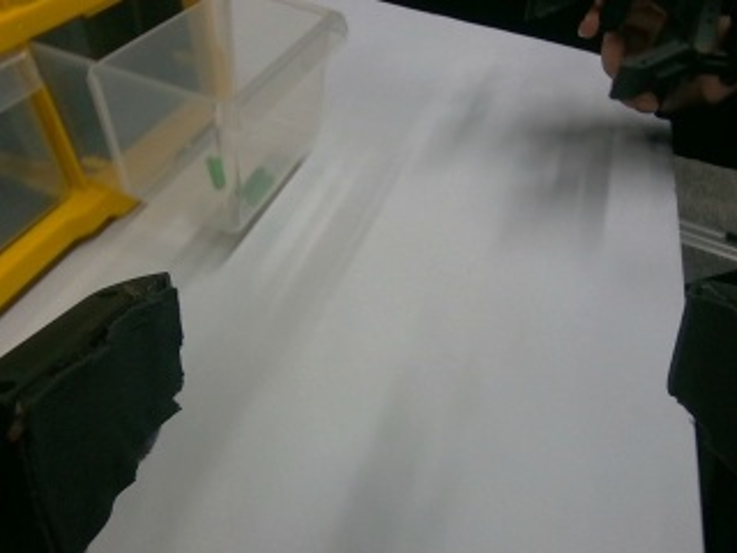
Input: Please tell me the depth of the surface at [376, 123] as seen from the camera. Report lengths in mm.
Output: 393 mm
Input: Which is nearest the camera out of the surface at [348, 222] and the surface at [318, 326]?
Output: the surface at [318, 326]
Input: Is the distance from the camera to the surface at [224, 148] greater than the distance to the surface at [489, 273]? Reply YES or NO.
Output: NO
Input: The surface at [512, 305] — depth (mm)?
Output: 285 mm
